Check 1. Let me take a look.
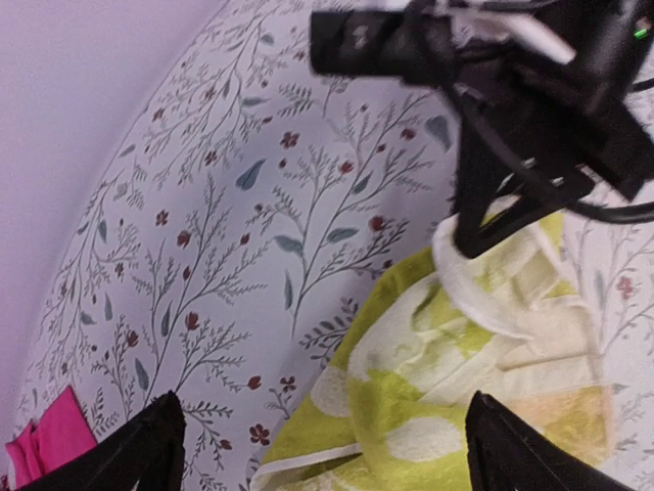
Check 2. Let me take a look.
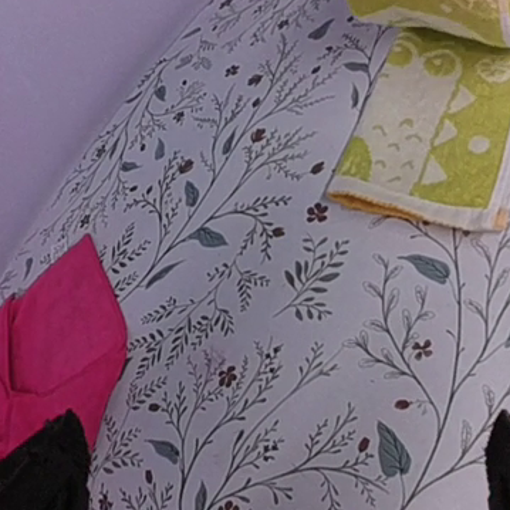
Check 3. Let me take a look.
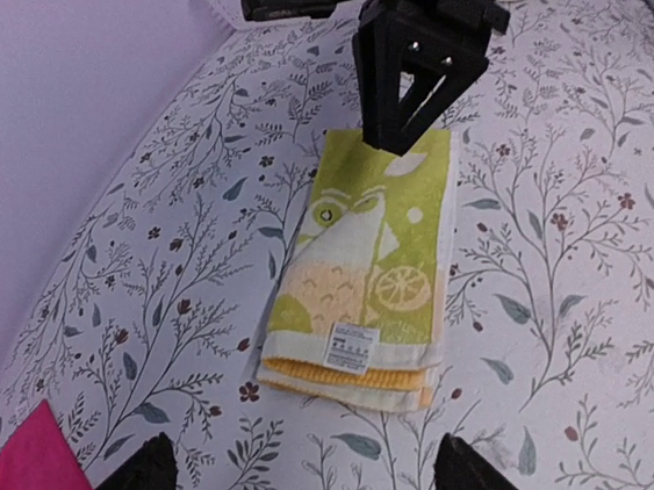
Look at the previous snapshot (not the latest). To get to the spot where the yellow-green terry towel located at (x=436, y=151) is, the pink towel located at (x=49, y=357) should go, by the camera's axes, 0.31 metres right, 0.17 metres up and 0.07 metres back.
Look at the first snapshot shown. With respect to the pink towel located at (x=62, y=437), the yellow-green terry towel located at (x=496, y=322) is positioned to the right in the frame.
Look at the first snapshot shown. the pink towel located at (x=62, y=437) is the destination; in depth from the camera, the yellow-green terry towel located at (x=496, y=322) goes farther
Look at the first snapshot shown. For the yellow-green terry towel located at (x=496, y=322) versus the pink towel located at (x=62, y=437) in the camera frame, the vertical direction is up.
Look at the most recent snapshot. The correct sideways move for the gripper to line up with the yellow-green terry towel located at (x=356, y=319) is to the right.
